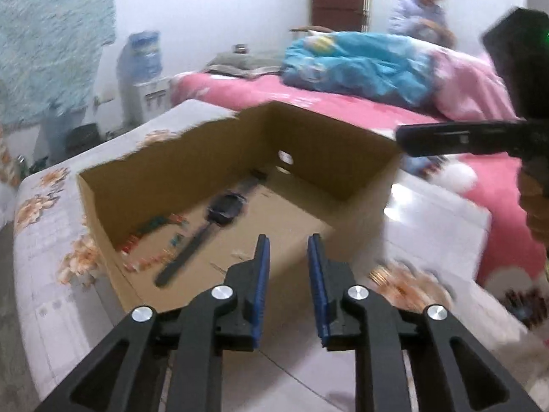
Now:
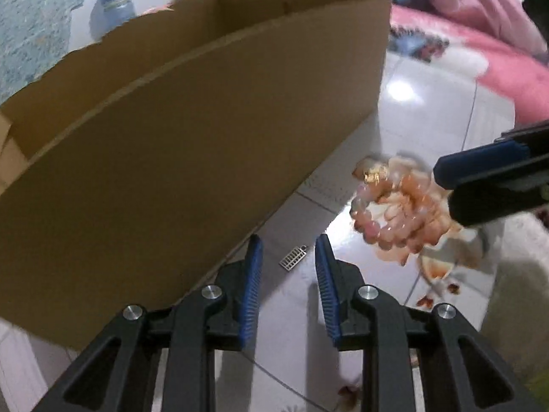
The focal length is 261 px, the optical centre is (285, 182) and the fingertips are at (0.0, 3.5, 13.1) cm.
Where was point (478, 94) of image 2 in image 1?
[463, 207]
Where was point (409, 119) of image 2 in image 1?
[407, 232]
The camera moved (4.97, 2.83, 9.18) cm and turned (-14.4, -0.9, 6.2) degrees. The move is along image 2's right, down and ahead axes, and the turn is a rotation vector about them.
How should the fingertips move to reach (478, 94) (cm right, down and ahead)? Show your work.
In image 1: (463, 207)
Lens distortion: too large to triangulate
Estimated depth ≈ 21.9 cm
Right of the camera ≈ 21.5 cm
Down from the camera ≈ -9.8 cm
Offset = (right, down, depth) − fingertips = (21.5, -9.8, 21.9) − (0.0, 3.5, 13.1) = (21.5, -13.3, 8.8) cm
Is that point where the fingertips would close? no
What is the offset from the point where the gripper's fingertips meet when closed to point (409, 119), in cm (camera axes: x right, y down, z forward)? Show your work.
In image 1: (407, 232)
Lens distortion: too large to triangulate
Estimated depth ≈ 21.9 cm
Right of the camera ≈ 11.6 cm
Down from the camera ≈ -5.9 cm
Offset = (right, down, depth) − fingertips = (11.6, -5.9, 21.9) − (0.0, 3.5, 13.1) = (11.6, -9.4, 8.8) cm
Is that point where the fingertips would close? no
